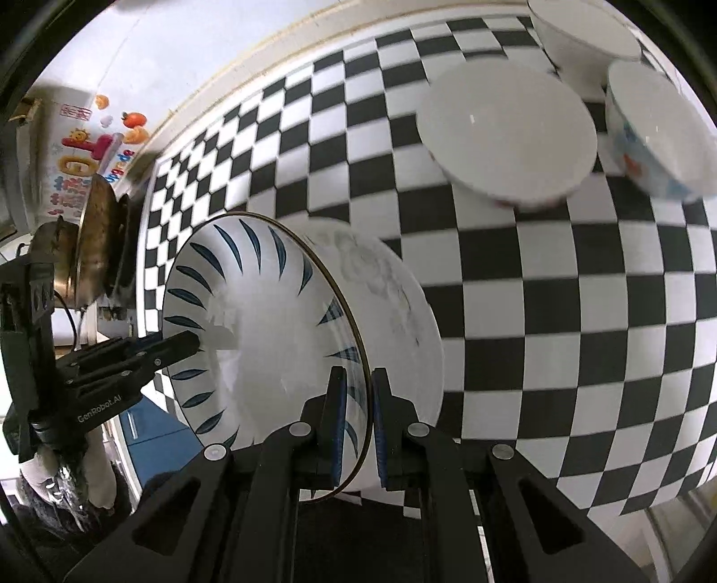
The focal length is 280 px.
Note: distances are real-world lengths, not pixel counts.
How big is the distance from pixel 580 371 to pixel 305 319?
0.613 feet

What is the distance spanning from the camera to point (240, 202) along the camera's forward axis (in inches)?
11.39

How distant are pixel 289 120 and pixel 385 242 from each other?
0.196 metres

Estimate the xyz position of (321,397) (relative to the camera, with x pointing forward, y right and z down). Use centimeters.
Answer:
(10.2, -1.4, 3.6)

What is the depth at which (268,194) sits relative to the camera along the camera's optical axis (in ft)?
0.878

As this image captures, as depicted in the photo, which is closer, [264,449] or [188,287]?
[264,449]

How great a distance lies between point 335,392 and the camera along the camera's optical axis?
0.101m

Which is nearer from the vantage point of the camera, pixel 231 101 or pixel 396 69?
pixel 396 69

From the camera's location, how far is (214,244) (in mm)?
158

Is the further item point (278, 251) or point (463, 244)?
point (463, 244)

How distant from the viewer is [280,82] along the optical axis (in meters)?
0.272

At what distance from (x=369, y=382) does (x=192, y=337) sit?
0.145 meters

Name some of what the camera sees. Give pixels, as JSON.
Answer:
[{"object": "worn metal pot", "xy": [90, 242]}, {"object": "plain white bowl", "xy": [506, 134]}]

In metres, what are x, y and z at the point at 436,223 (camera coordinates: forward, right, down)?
(0.191, 0.058, -0.059)

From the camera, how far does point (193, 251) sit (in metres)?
0.162

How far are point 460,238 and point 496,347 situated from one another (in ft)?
0.264

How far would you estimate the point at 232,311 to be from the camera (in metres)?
0.173

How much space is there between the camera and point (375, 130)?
21.2cm
